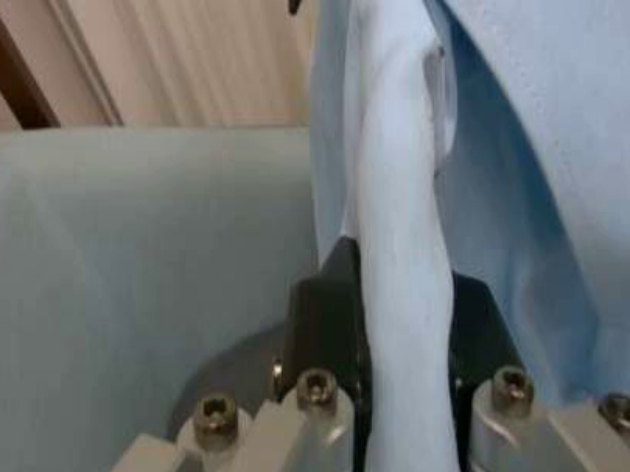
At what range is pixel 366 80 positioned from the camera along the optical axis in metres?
0.13

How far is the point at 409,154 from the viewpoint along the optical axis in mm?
120

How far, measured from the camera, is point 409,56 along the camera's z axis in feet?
0.43

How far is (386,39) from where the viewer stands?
0.13 m

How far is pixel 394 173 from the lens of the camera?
119mm

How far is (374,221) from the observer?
0.12 meters

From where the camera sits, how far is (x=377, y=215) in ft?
0.38
